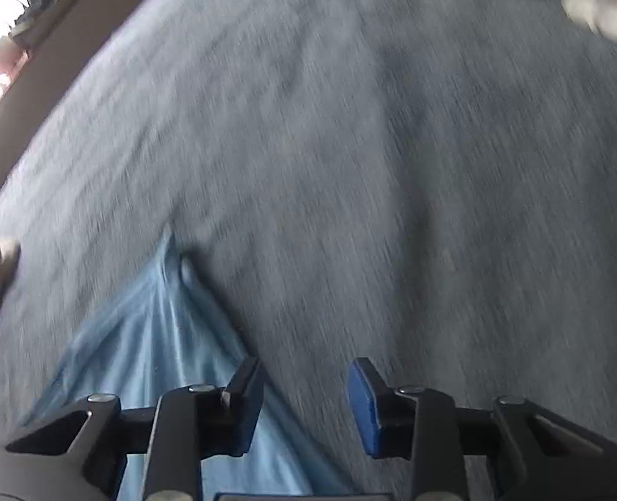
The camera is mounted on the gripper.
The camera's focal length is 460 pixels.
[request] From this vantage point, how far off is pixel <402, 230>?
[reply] 21.4 centimetres
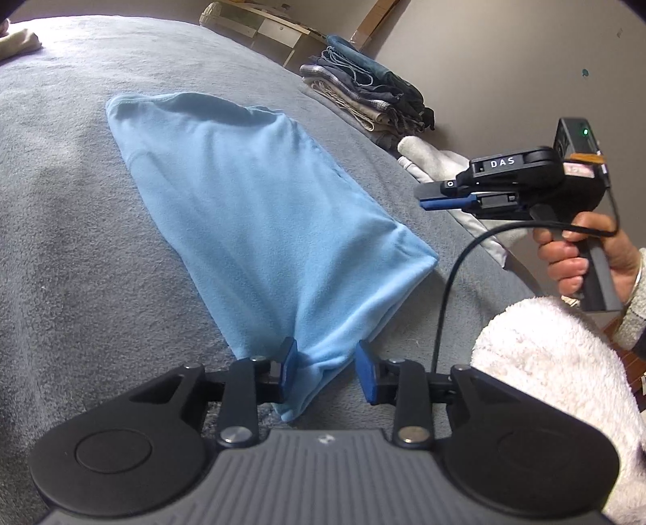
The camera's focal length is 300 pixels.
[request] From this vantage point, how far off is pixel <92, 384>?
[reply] 8.9 centimetres
